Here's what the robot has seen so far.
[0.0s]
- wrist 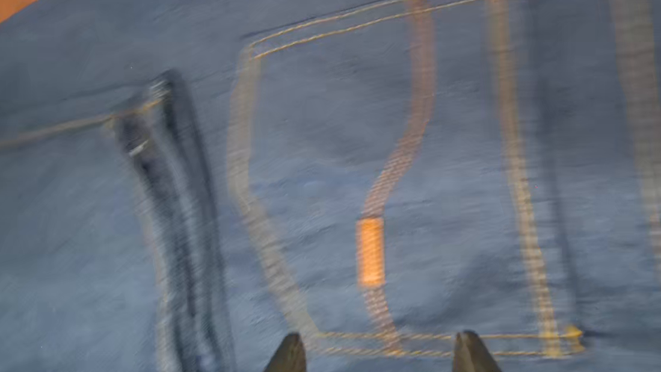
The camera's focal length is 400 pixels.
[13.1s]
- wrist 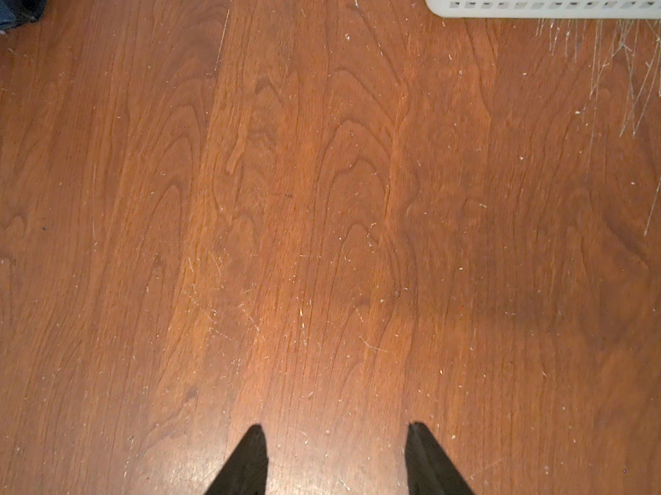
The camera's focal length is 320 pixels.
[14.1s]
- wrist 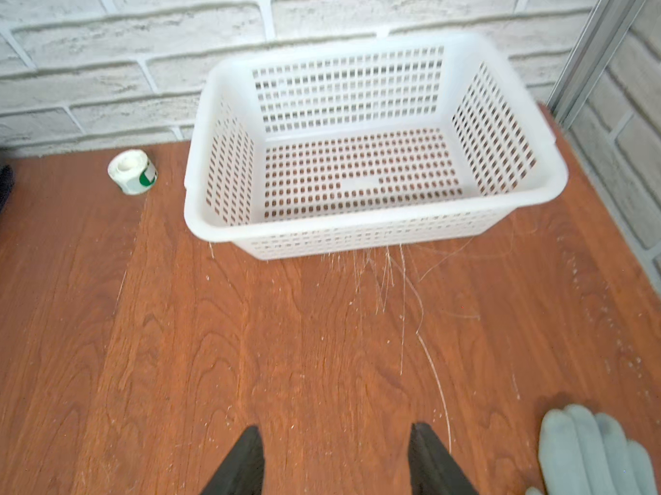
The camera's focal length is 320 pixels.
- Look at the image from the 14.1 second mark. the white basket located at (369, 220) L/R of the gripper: Right.
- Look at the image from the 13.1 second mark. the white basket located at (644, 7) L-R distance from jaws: 20 cm to the right.
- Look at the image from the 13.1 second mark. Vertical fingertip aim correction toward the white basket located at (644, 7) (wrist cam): Up.
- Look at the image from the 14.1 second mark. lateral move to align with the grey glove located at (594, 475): 20 cm to the right.
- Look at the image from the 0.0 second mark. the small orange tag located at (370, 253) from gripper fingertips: 10 cm.
